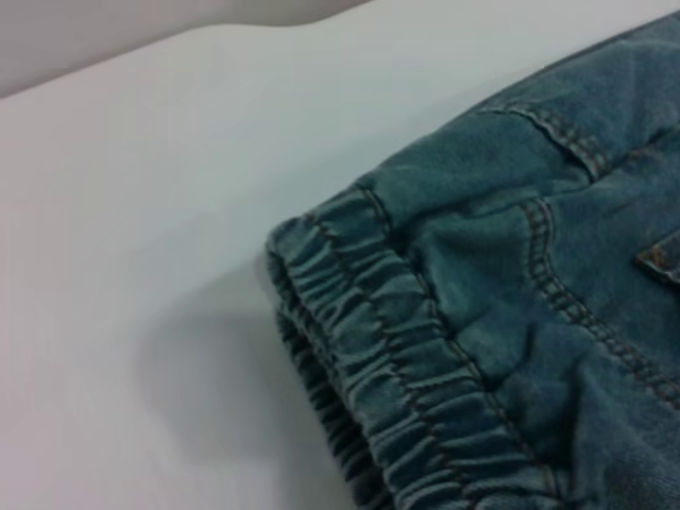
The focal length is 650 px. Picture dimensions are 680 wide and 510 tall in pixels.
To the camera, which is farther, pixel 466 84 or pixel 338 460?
pixel 466 84

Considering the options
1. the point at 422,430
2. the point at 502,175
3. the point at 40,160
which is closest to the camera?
the point at 422,430

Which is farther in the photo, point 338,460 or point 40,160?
point 40,160

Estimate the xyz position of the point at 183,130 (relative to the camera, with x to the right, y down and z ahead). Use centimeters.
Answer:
(-6.7, -5.7, 29.0)

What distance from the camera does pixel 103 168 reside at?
279 millimetres

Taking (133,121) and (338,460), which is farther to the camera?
(133,121)

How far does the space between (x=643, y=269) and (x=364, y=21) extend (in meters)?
0.180

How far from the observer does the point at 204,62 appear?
0.310 metres

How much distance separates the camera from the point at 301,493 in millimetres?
218

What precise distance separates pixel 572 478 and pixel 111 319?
168 millimetres

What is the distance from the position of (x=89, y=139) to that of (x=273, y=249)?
5.00 inches

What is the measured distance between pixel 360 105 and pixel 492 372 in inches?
5.74

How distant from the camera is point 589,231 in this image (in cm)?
23.0

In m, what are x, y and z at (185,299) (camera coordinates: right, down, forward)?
(-0.057, 0.016, 0.250)

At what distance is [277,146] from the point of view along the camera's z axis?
28.6 cm

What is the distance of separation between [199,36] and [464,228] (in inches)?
7.02

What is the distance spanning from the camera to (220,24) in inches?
12.99

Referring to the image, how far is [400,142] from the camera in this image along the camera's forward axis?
0.942 ft

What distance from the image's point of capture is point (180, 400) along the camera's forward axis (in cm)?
23.1

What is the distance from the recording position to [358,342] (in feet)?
0.673

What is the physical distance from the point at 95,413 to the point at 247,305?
6.5cm

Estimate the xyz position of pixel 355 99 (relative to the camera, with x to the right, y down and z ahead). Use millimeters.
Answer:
(11, -73, 299)

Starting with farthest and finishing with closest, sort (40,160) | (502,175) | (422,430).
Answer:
(40,160) → (502,175) → (422,430)
